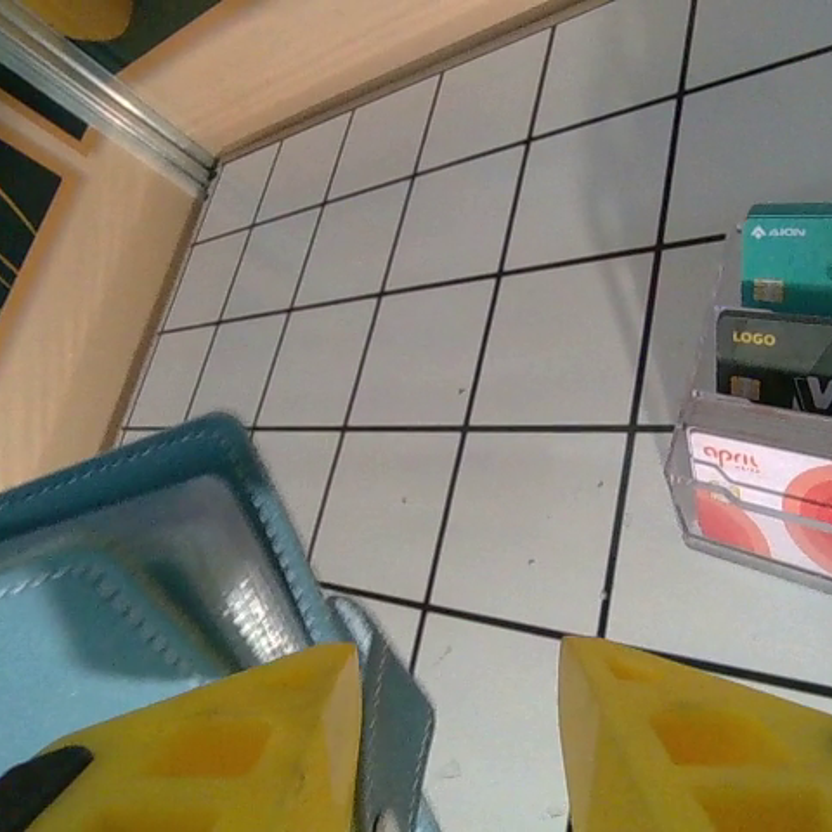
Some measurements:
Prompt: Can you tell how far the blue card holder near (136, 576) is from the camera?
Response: ~3.5 inches.

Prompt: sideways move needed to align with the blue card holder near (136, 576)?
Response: Left: 1.6 inches.

